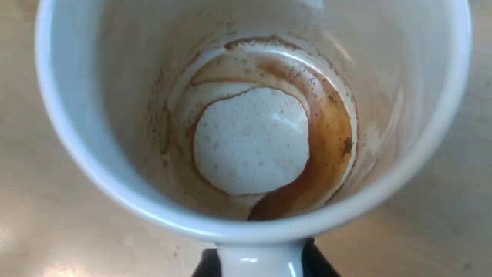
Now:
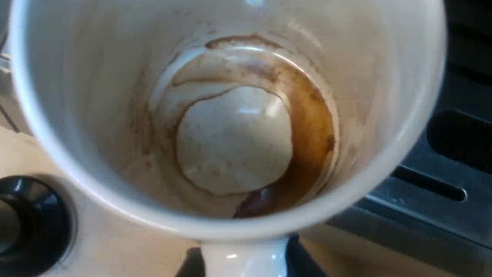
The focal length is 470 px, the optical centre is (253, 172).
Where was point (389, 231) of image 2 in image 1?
out of view
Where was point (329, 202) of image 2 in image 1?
moved
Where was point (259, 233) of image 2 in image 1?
moved
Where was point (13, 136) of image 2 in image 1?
out of view
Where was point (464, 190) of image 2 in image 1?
out of view
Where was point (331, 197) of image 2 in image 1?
moved
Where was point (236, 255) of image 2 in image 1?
moved
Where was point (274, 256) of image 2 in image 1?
moved
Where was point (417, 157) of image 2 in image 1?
out of view
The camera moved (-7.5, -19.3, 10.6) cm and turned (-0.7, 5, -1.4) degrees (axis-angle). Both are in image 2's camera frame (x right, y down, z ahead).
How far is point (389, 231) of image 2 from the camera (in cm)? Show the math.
Same point in image 1: out of view, so can't triangulate
Depth ≈ 18.2 cm
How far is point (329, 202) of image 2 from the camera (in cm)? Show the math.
Same point in image 1: it moved, so can't triangulate
Depth ≈ 9.0 cm
